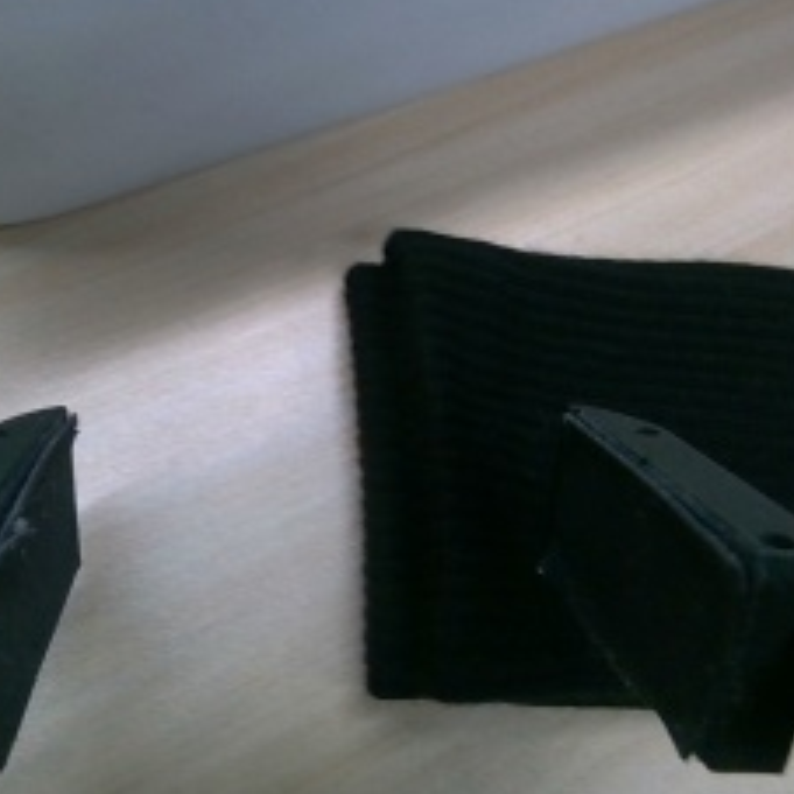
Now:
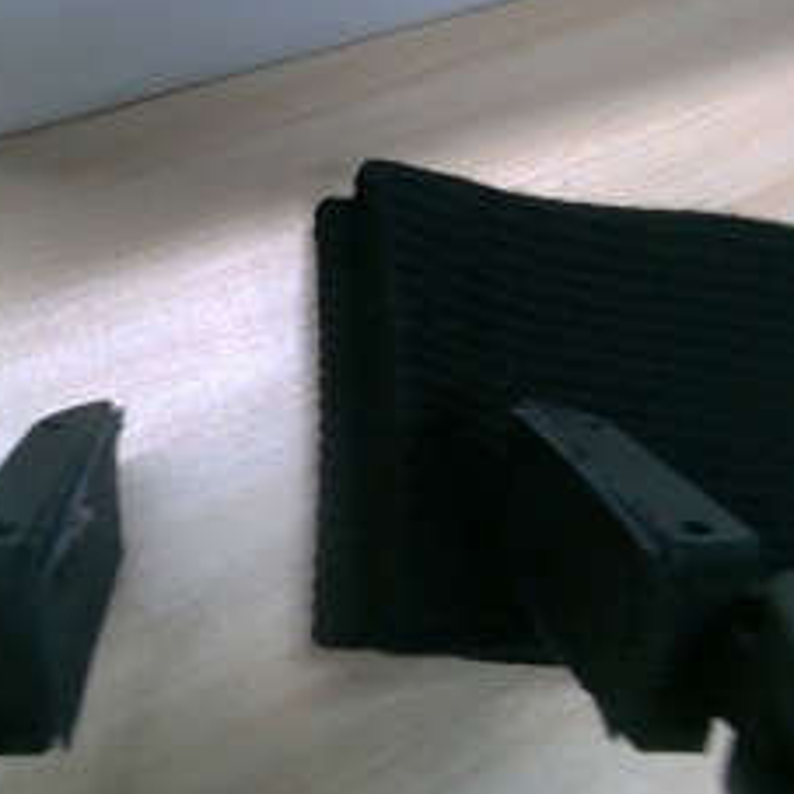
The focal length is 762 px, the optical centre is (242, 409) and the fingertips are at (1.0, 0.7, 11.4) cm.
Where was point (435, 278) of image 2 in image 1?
[464, 336]
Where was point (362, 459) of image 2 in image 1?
[405, 514]
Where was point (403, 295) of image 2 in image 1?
[436, 355]
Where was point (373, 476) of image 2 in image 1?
[415, 528]
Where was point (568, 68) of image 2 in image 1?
[573, 127]
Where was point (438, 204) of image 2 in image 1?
[464, 268]
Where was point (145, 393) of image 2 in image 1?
[192, 458]
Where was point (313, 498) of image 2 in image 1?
[358, 552]
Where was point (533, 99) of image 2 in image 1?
[542, 159]
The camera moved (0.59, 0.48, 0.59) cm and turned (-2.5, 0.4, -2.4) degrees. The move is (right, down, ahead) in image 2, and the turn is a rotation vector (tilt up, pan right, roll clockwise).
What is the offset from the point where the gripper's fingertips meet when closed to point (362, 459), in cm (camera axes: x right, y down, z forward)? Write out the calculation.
Match in image 1: (405, 514)
Lens distortion: small
Corrected for the turn = (405, 514) rotated by (2.5, -0.4, 2.4) degrees = (395, 487)
Shift in x = 395 − 362 = 33 px
Pixels from centre = 395 − 242 = 153 px
Depth = (focal length × move right − pixels from centre × move ahead) / shift = (762 × 0.59 − 153 × 0.59) / 33 = (449.58 − 90.27) / 33 = 359.31 / 33 = 10.9 cm
Right of the camera = (x − centre x) × depth / focal length = (362 − 242) × 10.9 / 762 = 1.7 cm
Down from the camera = (y − centre y) × depth / focal length = (459 − 409) × 10.9 / 762 = 0.7 cm
From the fingertips = (right, down, depth) − fingertips = (1.7, 0.7, 10.9) − (1.0, 0.7, 11.4) = (0.7, 0.0, -0.5) cm
Between the fingers? yes
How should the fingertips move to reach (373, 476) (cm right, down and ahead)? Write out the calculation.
Match in image 1: (415, 528)
Lens distortion: small
Corrected for the turn = (415, 528) rotated by (2.5, -0.4, 2.4) degrees = (404, 501)
Shift in x = 404 − 373 = 31 px
Pixels from centre = 404 − 242 = 162 px
Depth = (focal length × move right − pixels from centre × move ahead) / shift = (762 × 0.59 − 162 × 0.59) / 31 = (449.58 − 95.58) / 31 = 354 / 31 = 11.4 cm
Right of the camera = (x − centre x) × depth / focal length = (373 − 242) × 11.4 / 762 = 2.0 cm
Down from the camera = (y − centre y) × depth / focal length = (476 − 409) × 11.4 / 762 = 1.0 cm
From the fingertips = (right, down, depth) − fingertips = (2.0, 1.0, 11.4) − (1.0, 0.7, 11.4) = (1.0, 0.3, 0.0) cm
Between the fingers? yes
